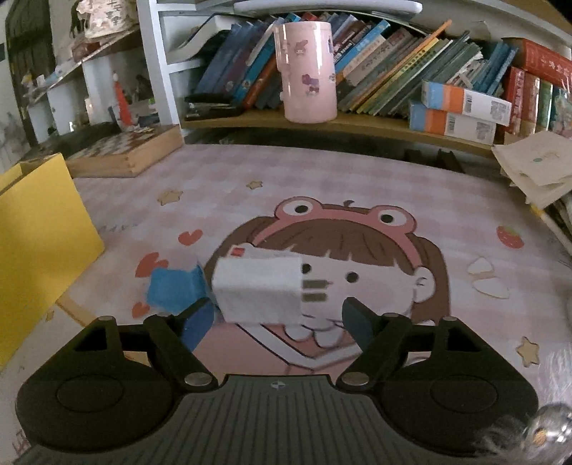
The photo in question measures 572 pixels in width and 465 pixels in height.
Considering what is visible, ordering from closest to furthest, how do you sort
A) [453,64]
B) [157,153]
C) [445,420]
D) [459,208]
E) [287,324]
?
[445,420] → [287,324] → [459,208] → [453,64] → [157,153]

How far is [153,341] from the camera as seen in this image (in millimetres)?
76

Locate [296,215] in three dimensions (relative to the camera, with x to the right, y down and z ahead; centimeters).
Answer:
(2.1, -2.2, 26.1)

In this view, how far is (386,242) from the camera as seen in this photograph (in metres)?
0.218

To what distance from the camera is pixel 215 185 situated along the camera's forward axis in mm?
332

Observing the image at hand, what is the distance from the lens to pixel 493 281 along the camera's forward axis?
0.166m

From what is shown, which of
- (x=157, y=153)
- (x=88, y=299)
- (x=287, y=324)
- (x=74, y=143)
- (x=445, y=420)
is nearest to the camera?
(x=445, y=420)

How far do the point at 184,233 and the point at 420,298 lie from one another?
220 millimetres

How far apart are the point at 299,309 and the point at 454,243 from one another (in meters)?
0.164

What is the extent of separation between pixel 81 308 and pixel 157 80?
1.469 ft

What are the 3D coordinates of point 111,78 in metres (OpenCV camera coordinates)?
(-0.549, -0.533, 0.647)

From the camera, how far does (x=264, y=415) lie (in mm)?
46

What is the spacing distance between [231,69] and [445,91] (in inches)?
15.30

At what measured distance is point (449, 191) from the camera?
0.274 metres

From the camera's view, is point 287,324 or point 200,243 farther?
point 200,243

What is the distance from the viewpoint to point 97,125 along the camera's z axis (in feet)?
2.146

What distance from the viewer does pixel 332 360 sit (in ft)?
0.474

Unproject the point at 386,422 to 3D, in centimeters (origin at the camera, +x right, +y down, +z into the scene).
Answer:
(2.2, 3.7, 4.1)

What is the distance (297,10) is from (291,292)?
0.461m

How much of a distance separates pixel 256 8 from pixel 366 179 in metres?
0.347

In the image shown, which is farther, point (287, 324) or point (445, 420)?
point (287, 324)

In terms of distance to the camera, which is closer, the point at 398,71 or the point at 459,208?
the point at 459,208

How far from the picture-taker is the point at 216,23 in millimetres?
359
